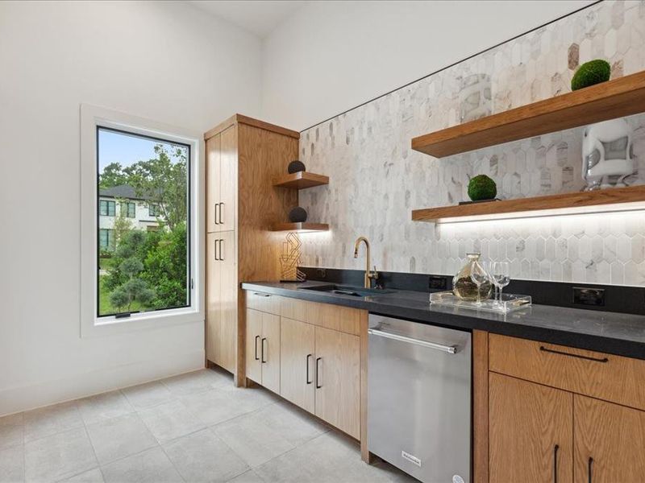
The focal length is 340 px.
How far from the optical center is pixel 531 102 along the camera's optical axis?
75.4 inches

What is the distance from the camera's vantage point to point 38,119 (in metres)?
2.77

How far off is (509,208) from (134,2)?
3.70 m

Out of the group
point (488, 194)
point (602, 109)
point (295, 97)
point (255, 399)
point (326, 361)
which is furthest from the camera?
point (295, 97)

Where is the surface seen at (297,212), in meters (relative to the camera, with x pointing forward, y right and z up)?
(3.20, -0.22, 0.27)

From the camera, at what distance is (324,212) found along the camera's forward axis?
3.22 metres

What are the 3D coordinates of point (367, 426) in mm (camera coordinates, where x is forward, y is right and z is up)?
(1945, 256, -1049)

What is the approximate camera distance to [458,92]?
224 cm

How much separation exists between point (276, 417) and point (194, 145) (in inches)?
107

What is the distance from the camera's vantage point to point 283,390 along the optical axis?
2611 mm

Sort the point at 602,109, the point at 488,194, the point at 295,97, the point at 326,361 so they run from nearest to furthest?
the point at 602,109 → the point at 488,194 → the point at 326,361 → the point at 295,97

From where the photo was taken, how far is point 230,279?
323 centimetres

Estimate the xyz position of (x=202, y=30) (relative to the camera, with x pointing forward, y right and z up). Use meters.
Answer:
(3.66, -1.25, 2.20)

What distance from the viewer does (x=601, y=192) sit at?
141 centimetres

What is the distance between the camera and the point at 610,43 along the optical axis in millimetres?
1651

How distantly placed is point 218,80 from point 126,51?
2.83 ft

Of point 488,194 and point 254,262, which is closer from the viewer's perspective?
point 488,194

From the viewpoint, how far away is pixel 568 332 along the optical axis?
119 cm

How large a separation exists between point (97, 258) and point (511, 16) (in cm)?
360

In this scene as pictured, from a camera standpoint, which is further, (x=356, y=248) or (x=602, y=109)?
(x=356, y=248)

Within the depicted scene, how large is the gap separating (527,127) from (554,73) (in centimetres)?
37

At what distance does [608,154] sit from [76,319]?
374 centimetres

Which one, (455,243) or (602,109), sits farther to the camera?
(455,243)
